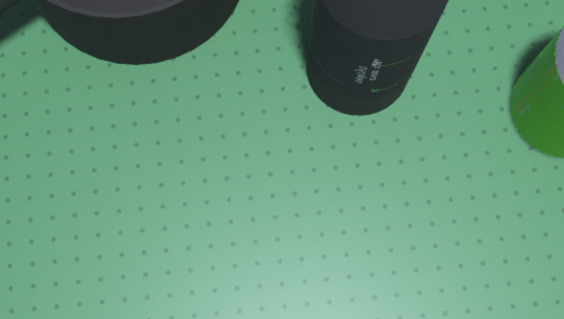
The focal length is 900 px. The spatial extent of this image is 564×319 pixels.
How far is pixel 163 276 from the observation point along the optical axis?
2.031ft

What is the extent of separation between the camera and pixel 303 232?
0.628 metres

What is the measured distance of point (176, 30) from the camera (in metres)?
0.607

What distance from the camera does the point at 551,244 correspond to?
2.068 feet

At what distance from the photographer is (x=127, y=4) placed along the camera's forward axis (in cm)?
66.1

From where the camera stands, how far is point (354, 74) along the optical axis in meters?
0.566
